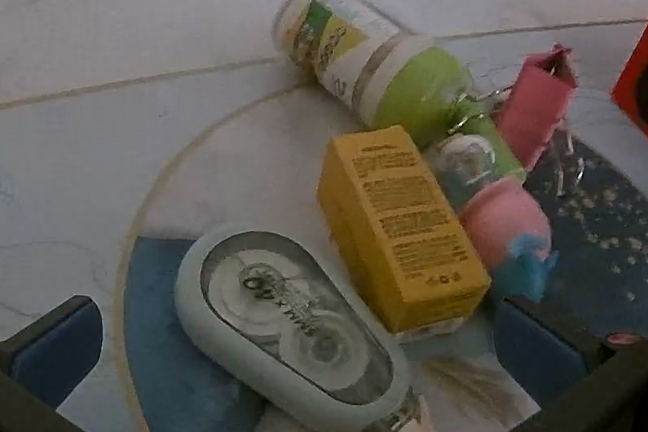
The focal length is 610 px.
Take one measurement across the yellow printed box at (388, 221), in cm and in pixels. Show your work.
True size ≈ 7.6 cm
Edges: (342, 135), (449, 331)
Size in pixels = √((449 - 342)² + (331 - 135)²) = 223 px
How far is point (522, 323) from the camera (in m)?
0.12
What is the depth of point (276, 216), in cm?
22.3
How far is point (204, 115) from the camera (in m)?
0.26
